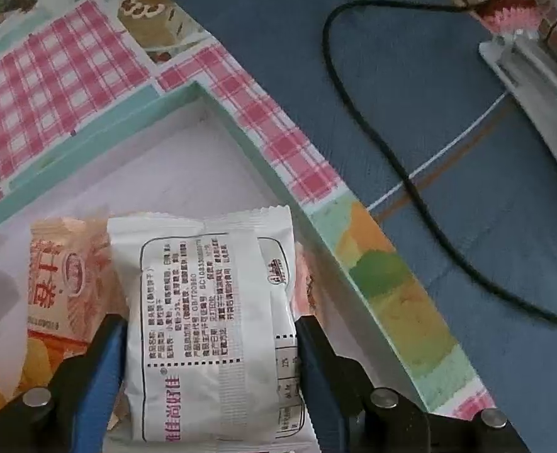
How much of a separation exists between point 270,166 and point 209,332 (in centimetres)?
8.3

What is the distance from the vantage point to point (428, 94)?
0.213 metres

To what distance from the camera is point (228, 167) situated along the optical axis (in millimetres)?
194

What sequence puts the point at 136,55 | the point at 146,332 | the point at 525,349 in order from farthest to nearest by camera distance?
the point at 136,55, the point at 525,349, the point at 146,332

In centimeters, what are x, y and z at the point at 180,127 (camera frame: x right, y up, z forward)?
(-5.1, 5.3, 19.9)

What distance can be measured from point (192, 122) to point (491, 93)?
188 millimetres

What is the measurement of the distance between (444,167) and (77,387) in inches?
7.69

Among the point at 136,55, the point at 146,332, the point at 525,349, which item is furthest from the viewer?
the point at 136,55

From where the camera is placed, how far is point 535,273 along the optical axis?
176mm

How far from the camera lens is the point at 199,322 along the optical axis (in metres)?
0.106

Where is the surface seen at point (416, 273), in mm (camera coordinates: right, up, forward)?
(68, -22, 180)

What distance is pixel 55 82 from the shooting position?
227 mm

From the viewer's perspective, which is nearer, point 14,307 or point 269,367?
point 269,367

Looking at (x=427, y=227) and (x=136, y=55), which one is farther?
(x=136, y=55)

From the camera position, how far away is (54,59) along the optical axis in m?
0.234

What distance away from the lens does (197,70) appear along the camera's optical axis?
8.71 inches

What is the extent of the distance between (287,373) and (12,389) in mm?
161

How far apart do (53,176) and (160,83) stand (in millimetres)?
88

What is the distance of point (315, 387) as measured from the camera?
0.094 m

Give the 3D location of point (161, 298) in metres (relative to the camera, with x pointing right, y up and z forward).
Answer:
(-0.033, -0.021, 0.107)

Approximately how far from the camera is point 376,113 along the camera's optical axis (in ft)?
0.684

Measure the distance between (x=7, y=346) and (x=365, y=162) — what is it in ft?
0.721

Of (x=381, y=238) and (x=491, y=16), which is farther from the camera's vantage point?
(x=491, y=16)
